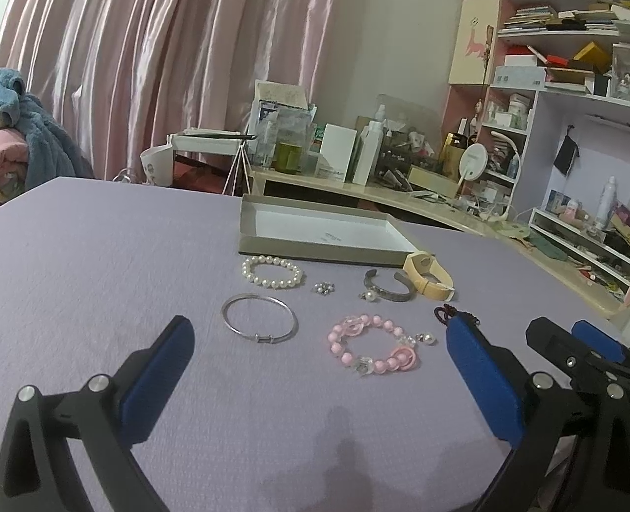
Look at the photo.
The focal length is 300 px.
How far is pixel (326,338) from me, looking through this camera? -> 0.274 m
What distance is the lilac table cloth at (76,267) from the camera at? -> 0.264 m
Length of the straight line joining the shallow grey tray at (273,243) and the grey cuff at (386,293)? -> 0.153 m
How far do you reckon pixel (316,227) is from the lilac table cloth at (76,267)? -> 0.384 m
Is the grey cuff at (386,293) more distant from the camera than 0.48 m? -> no
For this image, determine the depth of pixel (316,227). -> 0.527 m
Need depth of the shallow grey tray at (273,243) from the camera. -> 0.385 m
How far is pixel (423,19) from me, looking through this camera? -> 1.081 m
